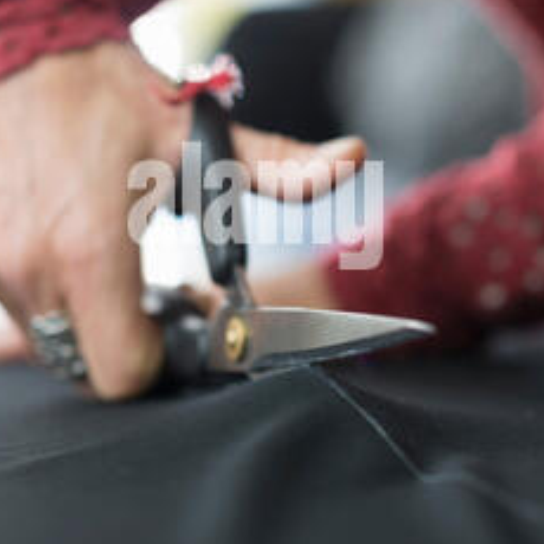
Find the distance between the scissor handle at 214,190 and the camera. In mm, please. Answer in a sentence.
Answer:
From the viewpoint of this photo, the scissor handle at 214,190 is 613 millimetres away.
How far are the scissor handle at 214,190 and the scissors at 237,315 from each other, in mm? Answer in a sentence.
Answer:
In the real scene, the scissor handle at 214,190 and the scissors at 237,315 are separated by 47 millimetres, point to point.
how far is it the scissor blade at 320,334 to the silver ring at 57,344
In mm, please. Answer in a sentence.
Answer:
The vector from the scissor blade at 320,334 to the silver ring at 57,344 has a length of 135 millimetres.
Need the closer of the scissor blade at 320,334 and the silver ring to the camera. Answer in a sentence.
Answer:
Between the scissor blade at 320,334 and the silver ring, the one that comes first in depth is the scissor blade.
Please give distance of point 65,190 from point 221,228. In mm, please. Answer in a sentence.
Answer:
Point 65,190 and point 221,228 are 65 millimetres apart.
